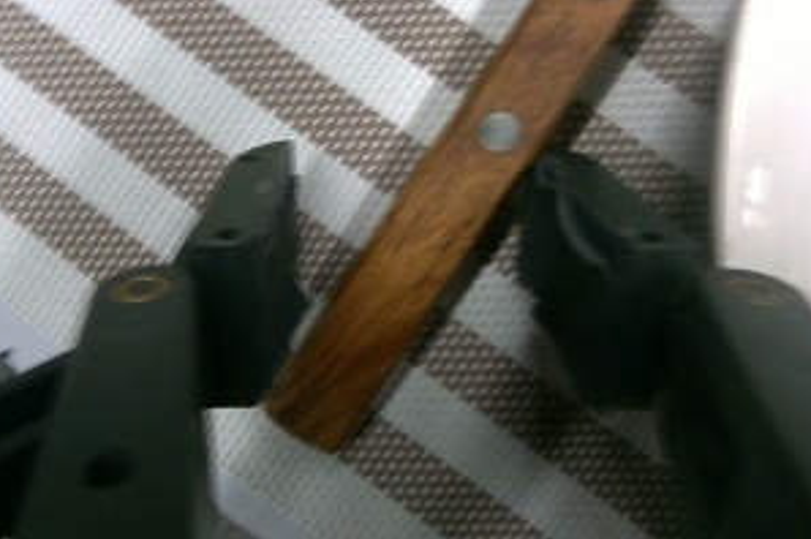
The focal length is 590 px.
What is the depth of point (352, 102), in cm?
10.9
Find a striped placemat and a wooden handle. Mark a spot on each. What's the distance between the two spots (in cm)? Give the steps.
Striped placemat: at (39, 63), depth ~ 11.2 cm
Wooden handle: at (474, 161), depth ~ 9.3 cm
Difference in the image plane ~ 8.2 cm
Depth difference = 11.2 - 9.3 = 1.9 cm
Distance = sqrt(difference in the image plane**2 + depth difference**2) = sqrt(8.2**2 + 1.9**2) = 8.4 cm
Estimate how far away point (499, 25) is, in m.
0.108
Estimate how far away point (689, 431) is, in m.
0.066
